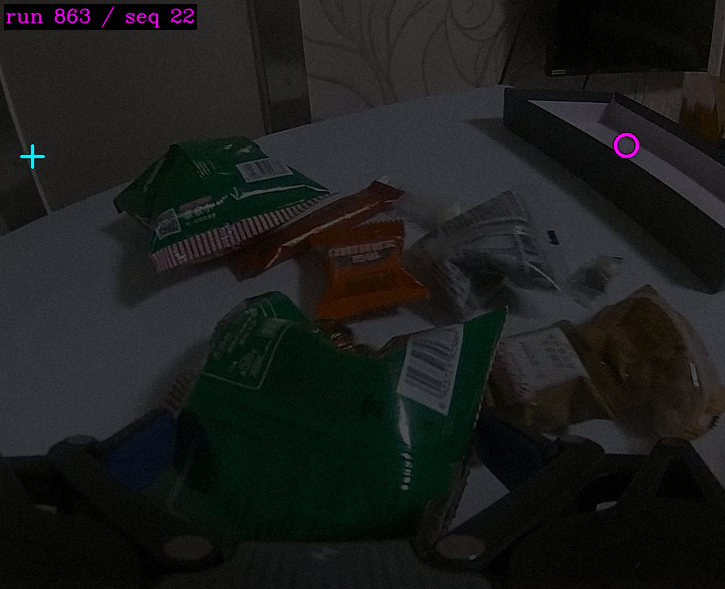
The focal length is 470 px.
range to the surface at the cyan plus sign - 38.3 centimetres
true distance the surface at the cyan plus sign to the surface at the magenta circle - 63.4 centimetres
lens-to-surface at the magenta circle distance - 42.7 centimetres
